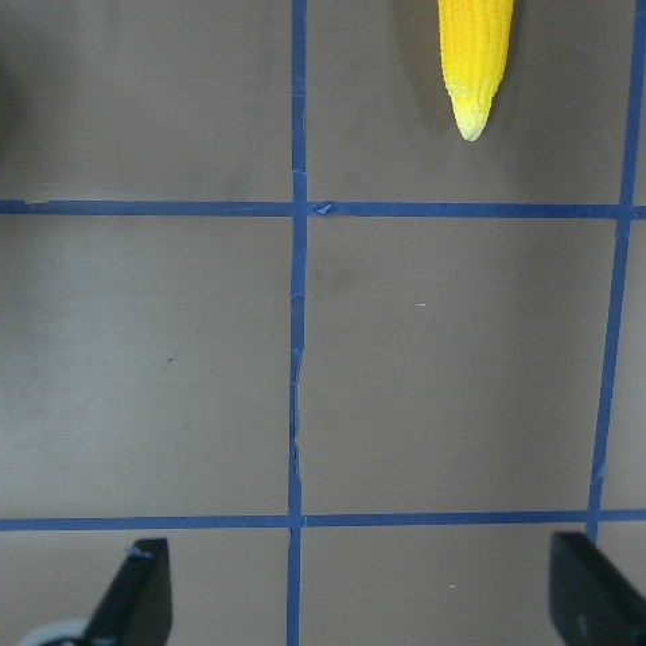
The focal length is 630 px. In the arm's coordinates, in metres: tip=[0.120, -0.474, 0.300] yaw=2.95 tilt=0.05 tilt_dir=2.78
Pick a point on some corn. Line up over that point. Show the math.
Corn: at (473, 26)
Spot straight below the gripper: (307, 352)
Error right in the image: about 0.105 m
Error up in the image: about 0.212 m
Image right, in the arm's axes = (cos(yaw), sin(yaw)) = (cos(2.95), sin(2.95)) = (-0.982, 0.190)
Image up, in the arm's axes = (-sin(yaw), cos(yaw)) = (-0.190, -0.982)
Move = error right * image right + error up * image up = 0.105 * (-0.982, 0.190) + 0.212 * (-0.190, -0.982) = (-0.143, -0.188) m
Target = tip + move = (0.120, -0.474) + (-0.143, -0.188) = (-0.023, -0.662) m
Length of the move = sqrt((-0.143)^2 + (-0.188)^2) = 0.236 m
Already lined up (within 0.02 m)? 0.236 >= 0.02, so no
